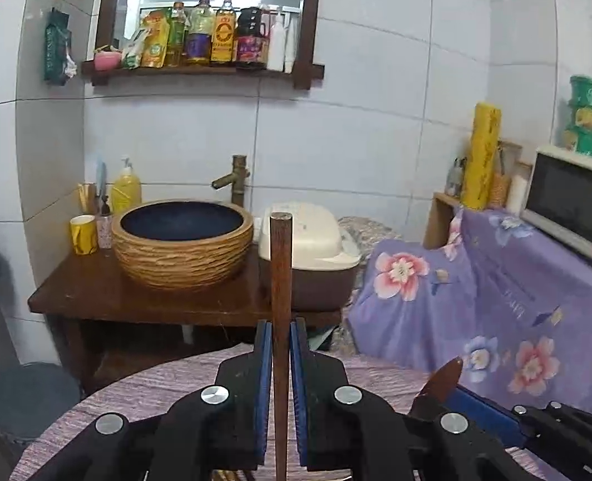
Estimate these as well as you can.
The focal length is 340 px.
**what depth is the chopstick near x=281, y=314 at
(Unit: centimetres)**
11.5 centimetres.

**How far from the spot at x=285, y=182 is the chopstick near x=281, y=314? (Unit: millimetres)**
1039 millimetres

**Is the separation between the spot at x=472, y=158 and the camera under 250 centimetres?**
Yes

